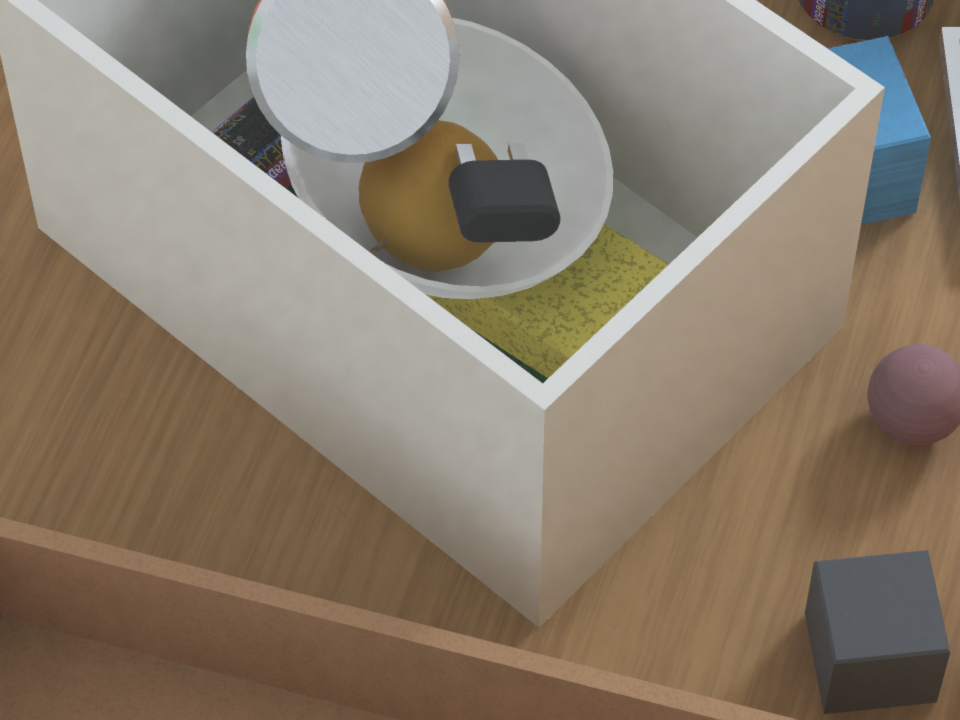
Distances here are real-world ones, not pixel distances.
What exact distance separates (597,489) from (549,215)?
0.362 ft

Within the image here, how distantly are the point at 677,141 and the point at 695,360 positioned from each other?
0.14m

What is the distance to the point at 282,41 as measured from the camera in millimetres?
1212

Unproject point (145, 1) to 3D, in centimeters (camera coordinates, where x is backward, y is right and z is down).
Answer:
(-131.2, -14.3, -15.4)

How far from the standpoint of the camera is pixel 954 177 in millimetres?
1383

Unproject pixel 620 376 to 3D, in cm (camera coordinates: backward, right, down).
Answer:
(-115.8, 5.3, 0.6)

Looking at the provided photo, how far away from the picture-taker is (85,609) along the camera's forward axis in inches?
48.51

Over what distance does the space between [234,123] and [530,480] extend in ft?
0.81

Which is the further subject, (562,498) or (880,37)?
(880,37)

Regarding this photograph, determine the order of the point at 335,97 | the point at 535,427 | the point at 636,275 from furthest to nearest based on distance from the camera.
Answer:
the point at 636,275
the point at 335,97
the point at 535,427

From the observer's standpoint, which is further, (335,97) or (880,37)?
(880,37)

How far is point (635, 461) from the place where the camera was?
1230 mm

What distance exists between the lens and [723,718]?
1155 millimetres

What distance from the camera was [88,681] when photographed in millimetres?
1244

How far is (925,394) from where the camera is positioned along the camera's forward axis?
1.27 meters

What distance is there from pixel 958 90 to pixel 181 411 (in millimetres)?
384

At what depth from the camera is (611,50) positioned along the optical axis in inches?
51.52
